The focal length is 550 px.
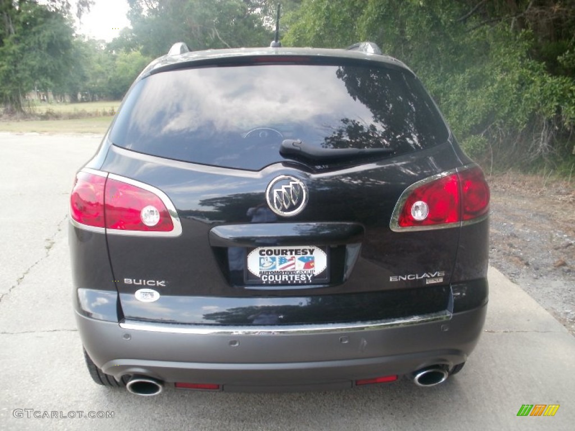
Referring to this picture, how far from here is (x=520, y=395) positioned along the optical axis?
321cm

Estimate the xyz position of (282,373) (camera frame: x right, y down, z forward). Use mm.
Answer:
(-21, 688, 2400)

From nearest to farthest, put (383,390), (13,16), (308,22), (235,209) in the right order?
(235,209)
(383,390)
(308,22)
(13,16)

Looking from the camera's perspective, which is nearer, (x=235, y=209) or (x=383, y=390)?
(x=235, y=209)

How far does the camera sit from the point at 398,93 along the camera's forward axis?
2836 mm

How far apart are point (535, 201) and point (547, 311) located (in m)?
4.01

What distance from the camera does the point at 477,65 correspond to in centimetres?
952

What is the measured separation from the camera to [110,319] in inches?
96.0

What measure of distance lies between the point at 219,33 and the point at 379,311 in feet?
119

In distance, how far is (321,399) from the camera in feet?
10.4

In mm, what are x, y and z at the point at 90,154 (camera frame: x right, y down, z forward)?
(-5540, -1731, 15516)

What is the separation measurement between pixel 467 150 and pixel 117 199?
7989mm

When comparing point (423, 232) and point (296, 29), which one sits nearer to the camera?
point (423, 232)

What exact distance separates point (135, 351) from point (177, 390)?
36.8 inches

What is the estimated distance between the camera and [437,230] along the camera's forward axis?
254 centimetres

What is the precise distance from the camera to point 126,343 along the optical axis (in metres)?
2.42

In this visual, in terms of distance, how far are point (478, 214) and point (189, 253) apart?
1.39 metres

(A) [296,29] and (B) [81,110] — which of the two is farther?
(B) [81,110]

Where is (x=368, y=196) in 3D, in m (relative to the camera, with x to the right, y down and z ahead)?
(0.36, -0.09, 2.43)

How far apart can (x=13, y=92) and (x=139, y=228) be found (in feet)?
138

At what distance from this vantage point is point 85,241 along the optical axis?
2.50m

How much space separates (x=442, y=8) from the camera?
944cm

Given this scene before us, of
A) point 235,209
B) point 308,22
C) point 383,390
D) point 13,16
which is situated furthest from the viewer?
point 13,16
